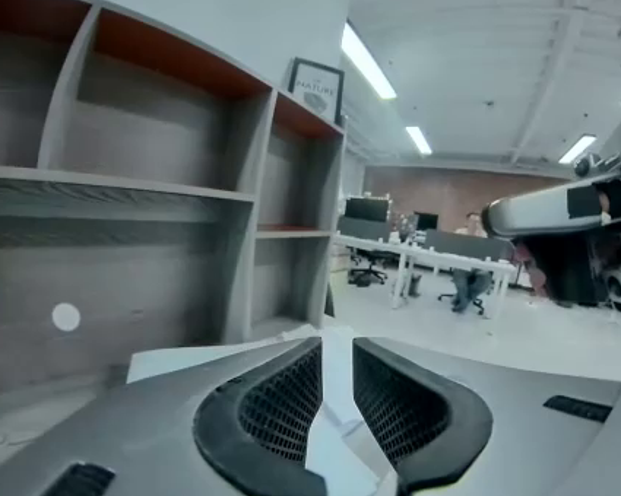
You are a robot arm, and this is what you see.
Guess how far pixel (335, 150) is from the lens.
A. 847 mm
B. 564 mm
B

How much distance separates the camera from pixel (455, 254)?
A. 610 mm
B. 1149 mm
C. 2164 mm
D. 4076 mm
C

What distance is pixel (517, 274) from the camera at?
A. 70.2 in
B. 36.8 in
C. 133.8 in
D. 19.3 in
C

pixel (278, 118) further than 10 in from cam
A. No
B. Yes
B

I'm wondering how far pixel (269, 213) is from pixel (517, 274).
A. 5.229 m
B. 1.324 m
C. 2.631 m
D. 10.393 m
A

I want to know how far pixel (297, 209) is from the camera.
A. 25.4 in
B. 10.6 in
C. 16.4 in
A

